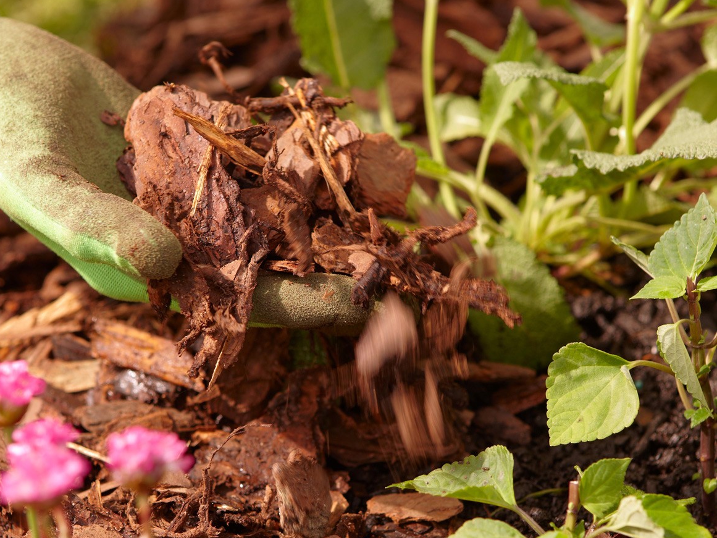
1. What's the as-the-crow-flies distance from the handful of bark mulch near (286, 212) to the green plant stem near (706, 398)? [cm] Format: JSON
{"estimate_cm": 18.1}
2. How far apart, point to point, are the spot at (286, 359) and the spot at (265, 228)? [cm] Format: JSON
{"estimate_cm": 7.6}
3. What's the camera depth reading for the spot at (265, 228)? [cm] Format: JSON
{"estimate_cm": 49.9}
4. How far is the green plant stem near (706, 398) from where the picture was taken? [cm] Format: JSON
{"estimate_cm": 46.3}
5. How far into the scene is the handful of bark mulch near (286, 212), counting from the camera? [cm] Format: JSON
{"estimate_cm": 49.9}
